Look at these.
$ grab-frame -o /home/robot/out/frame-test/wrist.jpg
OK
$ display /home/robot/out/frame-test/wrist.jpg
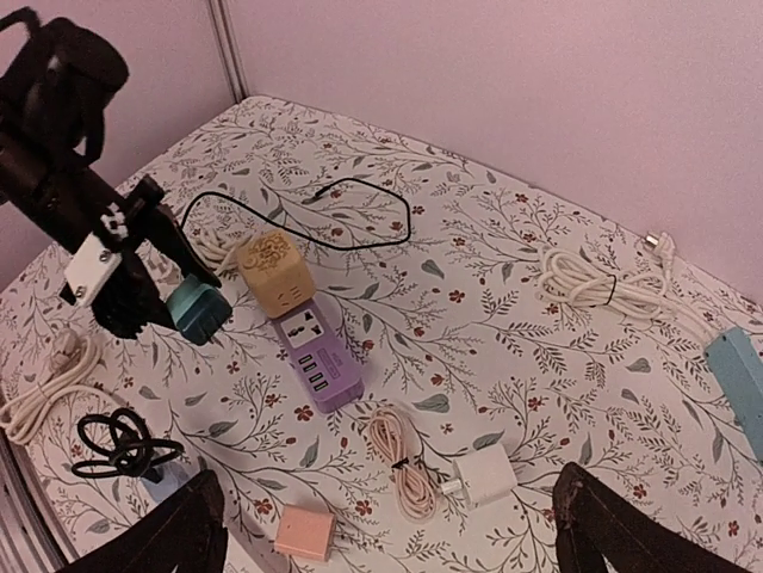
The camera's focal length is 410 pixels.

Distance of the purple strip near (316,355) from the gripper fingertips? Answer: About 28.0 cm
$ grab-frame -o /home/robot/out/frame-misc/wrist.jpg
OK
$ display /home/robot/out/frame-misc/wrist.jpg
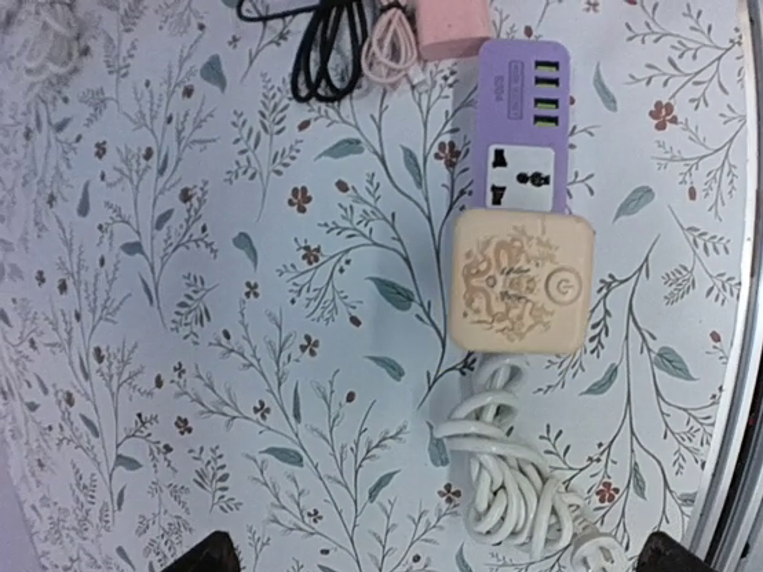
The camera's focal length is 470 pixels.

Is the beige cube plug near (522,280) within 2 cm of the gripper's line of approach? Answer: No
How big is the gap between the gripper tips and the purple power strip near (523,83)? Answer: About 22.3 cm
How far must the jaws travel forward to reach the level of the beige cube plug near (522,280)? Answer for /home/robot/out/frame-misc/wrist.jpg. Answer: About 10.6 cm
